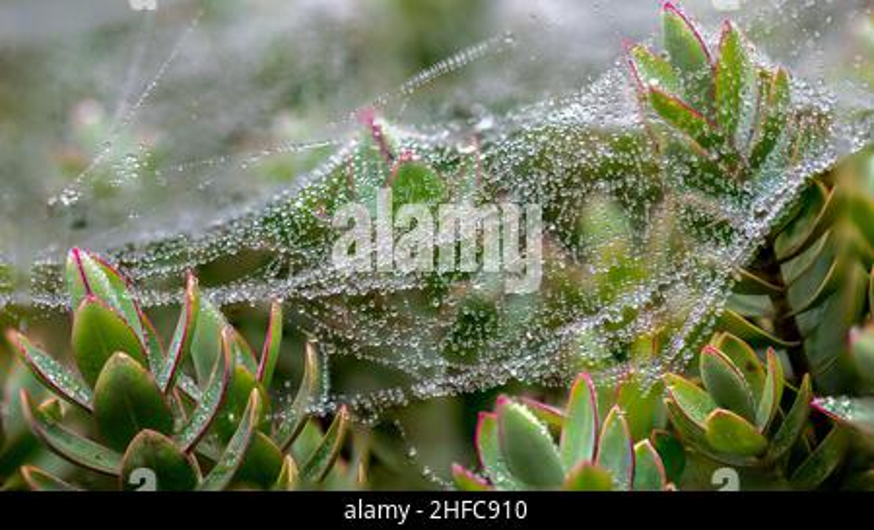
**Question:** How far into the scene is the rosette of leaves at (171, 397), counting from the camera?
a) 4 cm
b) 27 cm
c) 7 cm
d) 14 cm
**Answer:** b)

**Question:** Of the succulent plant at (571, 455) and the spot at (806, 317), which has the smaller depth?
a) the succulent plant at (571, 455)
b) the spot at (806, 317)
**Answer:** a)

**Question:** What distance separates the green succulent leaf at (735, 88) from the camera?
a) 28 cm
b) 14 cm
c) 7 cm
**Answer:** a)

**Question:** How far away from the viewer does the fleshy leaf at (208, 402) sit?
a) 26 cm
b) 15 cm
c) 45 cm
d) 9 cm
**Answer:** a)

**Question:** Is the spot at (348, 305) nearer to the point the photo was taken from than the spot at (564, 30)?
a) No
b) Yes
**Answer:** b)

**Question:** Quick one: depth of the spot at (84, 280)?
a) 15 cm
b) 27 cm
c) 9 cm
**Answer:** b)

